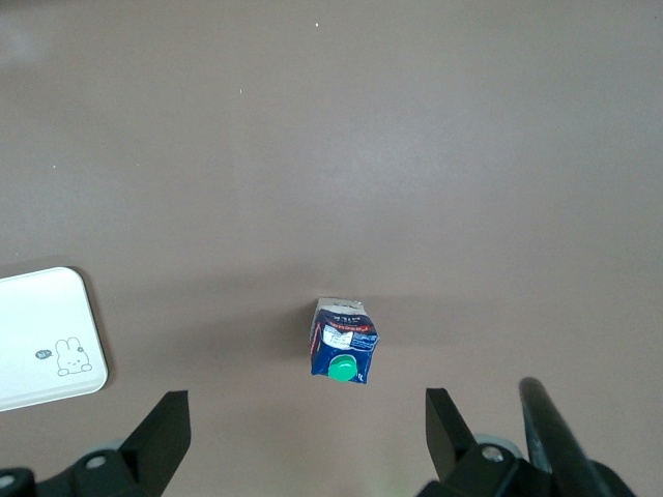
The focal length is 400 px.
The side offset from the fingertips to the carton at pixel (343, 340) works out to 2.5 cm right.
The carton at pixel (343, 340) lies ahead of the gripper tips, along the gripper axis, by 30.0 cm.
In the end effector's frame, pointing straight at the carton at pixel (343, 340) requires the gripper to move down.
